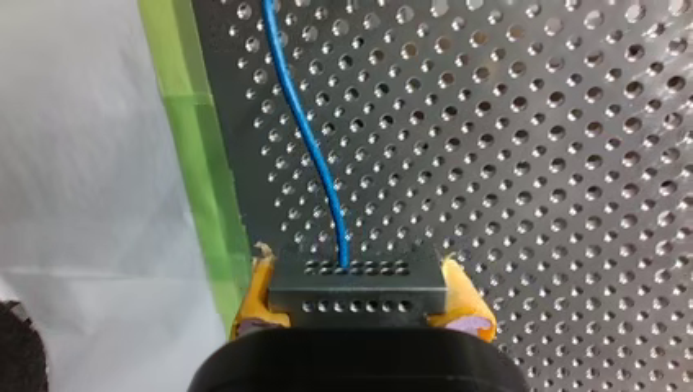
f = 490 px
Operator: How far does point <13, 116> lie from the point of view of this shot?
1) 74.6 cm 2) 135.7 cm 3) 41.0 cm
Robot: 3
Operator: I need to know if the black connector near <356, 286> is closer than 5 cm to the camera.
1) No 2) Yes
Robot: 1
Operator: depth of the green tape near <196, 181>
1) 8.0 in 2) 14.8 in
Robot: 2
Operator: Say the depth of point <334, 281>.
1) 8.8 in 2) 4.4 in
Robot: 2
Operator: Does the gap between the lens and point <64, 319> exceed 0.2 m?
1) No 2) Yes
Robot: 2
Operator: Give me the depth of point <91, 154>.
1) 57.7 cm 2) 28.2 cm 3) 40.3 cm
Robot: 3
